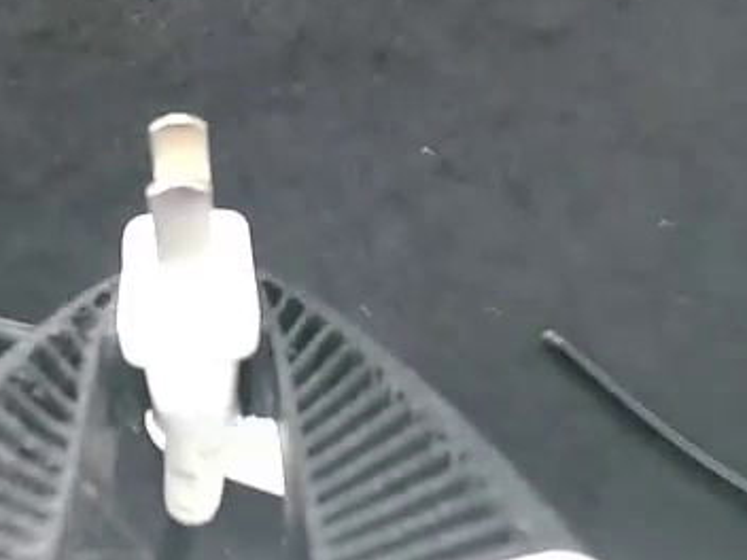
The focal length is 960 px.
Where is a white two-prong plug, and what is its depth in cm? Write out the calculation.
Position in the image: (179, 283)
Edge pixels: (116, 328), (259, 309)
Apparent size = √((259 − 116)² + (328 − 309)²) = 144 px
Actual size ≈ 1.7 cm
Depth = focal length × actual size / apparent size = 960 × 1.7 / 144 = 11.3 cm
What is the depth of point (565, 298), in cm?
22.1
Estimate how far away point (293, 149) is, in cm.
22.3
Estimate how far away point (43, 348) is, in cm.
10.9
